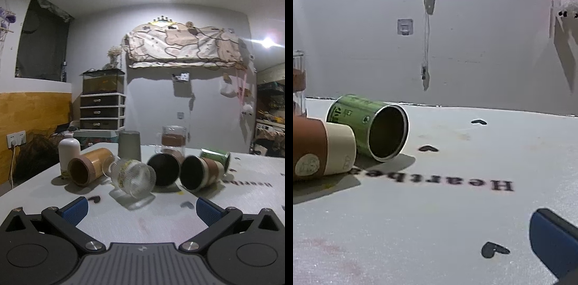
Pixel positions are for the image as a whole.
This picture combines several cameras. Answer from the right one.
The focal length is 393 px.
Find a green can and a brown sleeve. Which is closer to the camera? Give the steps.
Green can: pixel (371, 126), depth ≈ 46.6 cm
Brown sleeve: pixel (304, 147), depth ≈ 39.9 cm
Compare the depths: 39.9 < 46.6
Closer to the camera: brown sleeve
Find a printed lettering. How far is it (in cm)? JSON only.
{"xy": [437, 179], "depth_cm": 45.2}
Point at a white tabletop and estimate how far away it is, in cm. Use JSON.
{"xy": [556, 171], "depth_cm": 47.6}
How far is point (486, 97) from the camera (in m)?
1.366
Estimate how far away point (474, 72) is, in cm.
135.4
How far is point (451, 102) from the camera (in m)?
1.391
